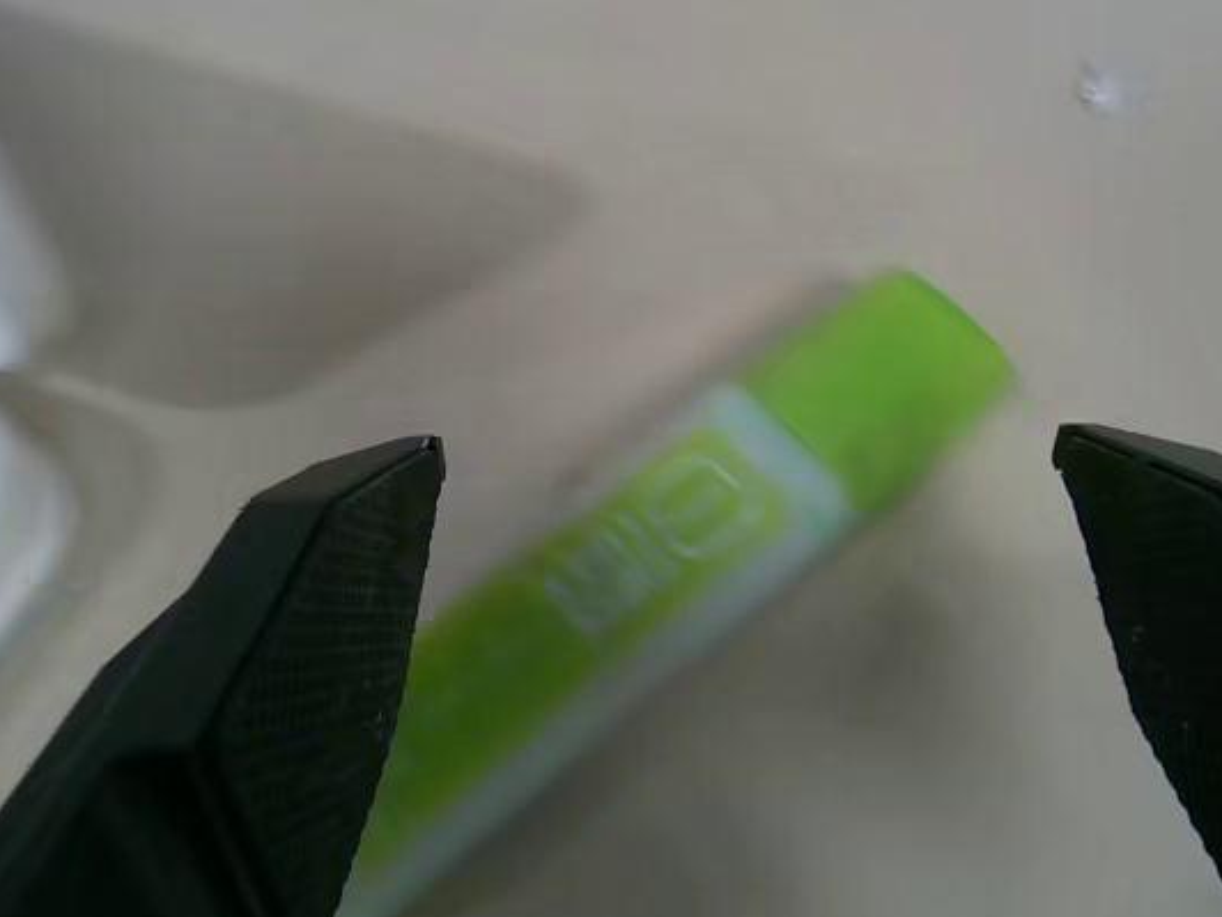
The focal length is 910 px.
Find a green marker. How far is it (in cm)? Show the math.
Pixel: (791, 451)
Edges: (562, 522), (682, 664)
Size in pixels = √((682 − 562)² + (664 − 522)²) = 186 px
Actual size ≈ 2.6 cm
Distance = focal length × actual size / size in pixels = 910 × 2.6 / 186 = 12.7 cm
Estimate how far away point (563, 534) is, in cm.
12.8
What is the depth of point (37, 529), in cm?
12.7
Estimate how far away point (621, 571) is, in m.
0.12
